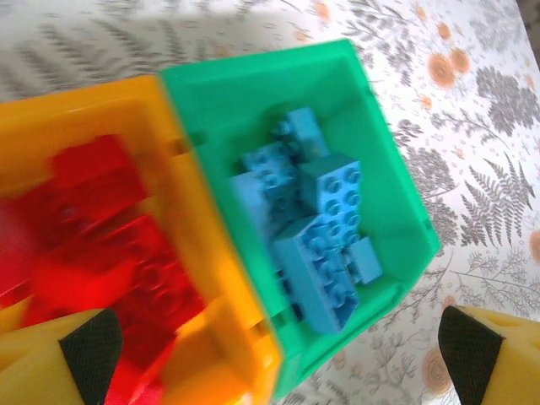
Tell me the horizontal and vertical moves to align the end effector with the blue brick at pixel [331, 179]. Reply in plain English. 1.2 in to the right and 0.0 in up to line up with the blue brick at pixel [331, 179].
Are you pointing at the blue lego at pixel [360, 259] closely enough that the miss is under 2 in? No.
Would you say the orange bin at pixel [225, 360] is less than 2.3 in from the gripper's fingertips? No.
Estimate how much forward motion is left before the fingertips draw even with the blue brick at pixel [331, 179]. Answer in a sentence. The blue brick at pixel [331, 179] is 4.2 in ahead.
The blue lego at pixel [360, 259]: still ahead of the fingertips after they advance 2 in in the direction they face? Yes.
